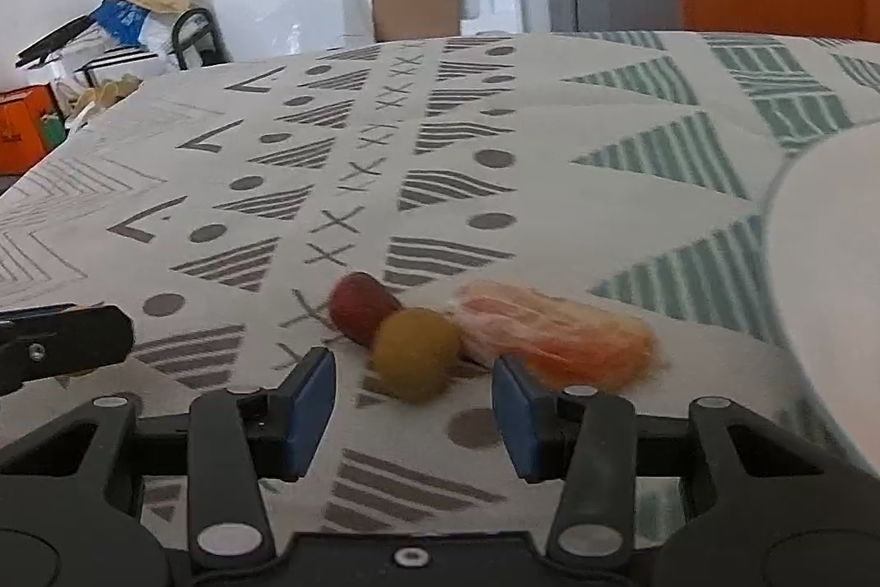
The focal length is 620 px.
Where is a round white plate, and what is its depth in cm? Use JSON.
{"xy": [849, 205], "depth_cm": 17.6}
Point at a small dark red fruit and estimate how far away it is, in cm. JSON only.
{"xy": [360, 302], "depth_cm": 19.2}
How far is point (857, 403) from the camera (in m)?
0.13
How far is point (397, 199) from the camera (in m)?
0.26
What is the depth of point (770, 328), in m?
0.17
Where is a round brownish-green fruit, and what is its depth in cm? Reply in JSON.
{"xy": [415, 350], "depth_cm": 17.4}
